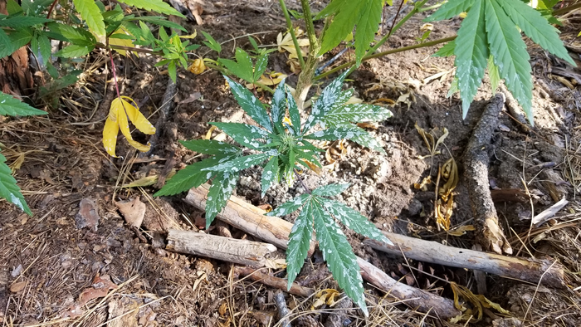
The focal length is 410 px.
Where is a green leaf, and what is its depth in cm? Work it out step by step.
Pixel: (339, 255)
Edges: (312, 199), (366, 314)
Apparent span = sqrt((366 - 312)**2 + (314 - 199)**2) = 127 px
True span ~ 13.8 cm
Distance from the camera = focal length * true span / apparent span = 410 * 13.8 / 127 = 44.6 cm
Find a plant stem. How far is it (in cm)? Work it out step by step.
Pixel: (384, 54)
Edges: (314, 77), (454, 36)
Apparent span = sqrt((454 - 314)**2 + (77 - 36)**2) = 146 px
True span ~ 21.7 cm
Distance from the camera = focal length * true span / apparent span = 410 * 21.7 / 146 = 60.9 cm
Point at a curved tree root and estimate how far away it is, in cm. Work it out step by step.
Pixel: (480, 180)
Edges: (487, 248), (490, 100)
Apparent span = sqrt((490 - 487)**2 + (248 - 100)**2) = 148 px
True span ~ 22.9 cm
Distance from the camera = focal length * true span / apparent span = 410 * 22.9 / 148 = 63.4 cm
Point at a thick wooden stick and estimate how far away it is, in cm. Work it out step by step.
Pixel: (282, 232)
Edges: (190, 192), (456, 314)
Apparent span = sqrt((456 - 190)**2 + (314 - 192)**2) = 293 px
True span ~ 41.2 cm
Distance from the camera = focal length * true span / apparent span = 410 * 41.2 / 293 = 57.7 cm
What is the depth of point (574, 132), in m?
0.69
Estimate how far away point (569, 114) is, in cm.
71.4
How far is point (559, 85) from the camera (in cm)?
75.7
